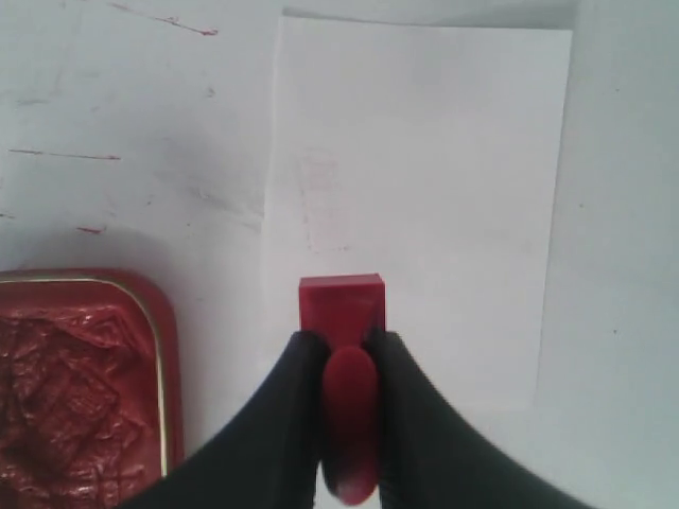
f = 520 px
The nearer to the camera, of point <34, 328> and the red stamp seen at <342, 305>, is the red stamp seen at <342, 305>.
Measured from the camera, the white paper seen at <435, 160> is 19.6 centimeters away.
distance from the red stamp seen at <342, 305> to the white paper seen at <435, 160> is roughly 9.7 centimeters
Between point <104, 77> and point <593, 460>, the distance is 23.3 centimeters.
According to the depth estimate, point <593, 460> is 20.1 centimeters from the camera.
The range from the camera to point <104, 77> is 19.4 centimeters.
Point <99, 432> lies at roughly 18.9 centimeters from the camera.
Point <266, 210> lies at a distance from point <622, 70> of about 14.1 centimeters.
